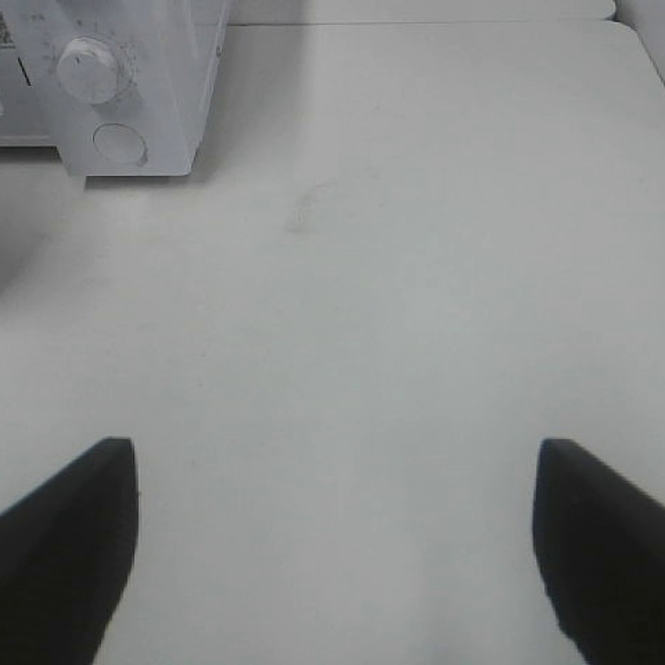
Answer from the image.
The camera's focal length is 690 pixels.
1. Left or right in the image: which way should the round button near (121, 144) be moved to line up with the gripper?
right
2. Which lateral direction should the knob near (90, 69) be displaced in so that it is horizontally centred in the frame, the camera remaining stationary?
right
